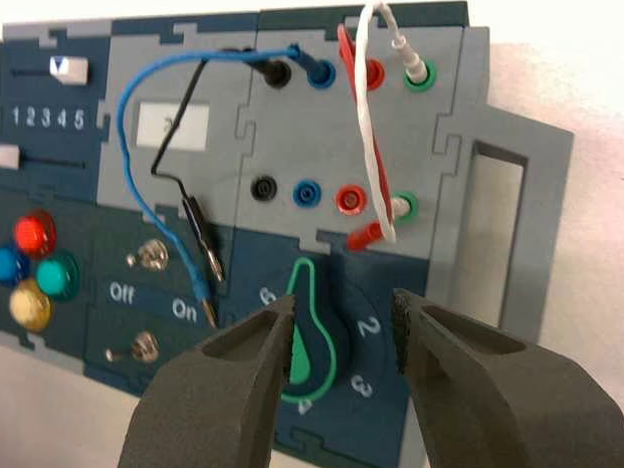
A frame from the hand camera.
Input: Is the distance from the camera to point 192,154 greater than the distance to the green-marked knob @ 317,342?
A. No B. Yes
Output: B
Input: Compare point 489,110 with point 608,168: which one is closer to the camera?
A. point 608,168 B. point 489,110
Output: B
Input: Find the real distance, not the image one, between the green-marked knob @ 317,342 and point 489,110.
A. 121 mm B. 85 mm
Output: A
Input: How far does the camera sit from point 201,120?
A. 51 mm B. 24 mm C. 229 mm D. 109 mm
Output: C
